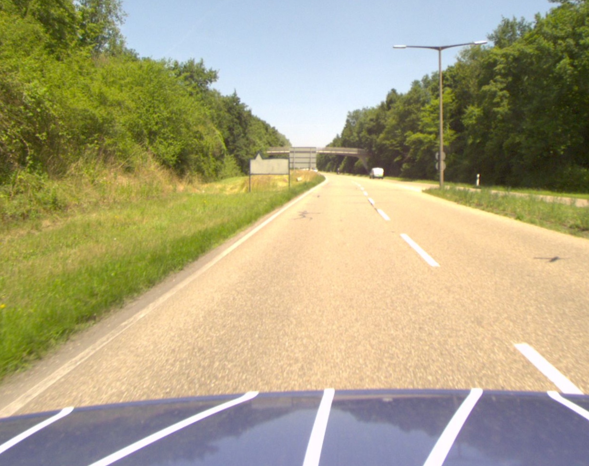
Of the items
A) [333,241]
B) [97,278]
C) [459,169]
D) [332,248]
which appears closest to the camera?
[97,278]

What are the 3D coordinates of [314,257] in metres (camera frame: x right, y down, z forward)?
(0.42, 0.43, 8.36)

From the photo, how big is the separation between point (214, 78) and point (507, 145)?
3710cm

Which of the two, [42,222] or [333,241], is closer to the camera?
[333,241]

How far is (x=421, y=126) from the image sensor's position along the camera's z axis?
202ft

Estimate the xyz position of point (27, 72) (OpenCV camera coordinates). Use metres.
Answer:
(-7.93, -4.85, 13.23)

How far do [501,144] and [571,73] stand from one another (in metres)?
12.7

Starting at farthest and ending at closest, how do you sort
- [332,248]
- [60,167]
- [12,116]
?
[60,167]
[12,116]
[332,248]

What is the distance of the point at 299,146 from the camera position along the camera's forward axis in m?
66.4

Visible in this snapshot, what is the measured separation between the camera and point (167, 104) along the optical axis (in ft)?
81.5

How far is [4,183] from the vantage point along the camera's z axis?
1252cm

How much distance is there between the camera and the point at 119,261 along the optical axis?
26.9ft

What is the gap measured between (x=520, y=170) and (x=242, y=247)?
1364 inches

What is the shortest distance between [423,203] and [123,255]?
574 inches

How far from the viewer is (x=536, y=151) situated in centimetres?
3073

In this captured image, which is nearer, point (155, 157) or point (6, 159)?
point (6, 159)

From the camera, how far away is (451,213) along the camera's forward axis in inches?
596

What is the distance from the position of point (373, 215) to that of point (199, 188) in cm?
1731

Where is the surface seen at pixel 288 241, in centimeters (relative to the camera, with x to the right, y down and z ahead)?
(-7, 15, 1022)

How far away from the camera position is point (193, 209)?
1788 centimetres

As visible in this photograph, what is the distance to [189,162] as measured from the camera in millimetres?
28536

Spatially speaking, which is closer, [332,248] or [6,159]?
[332,248]

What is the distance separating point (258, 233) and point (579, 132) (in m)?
32.9
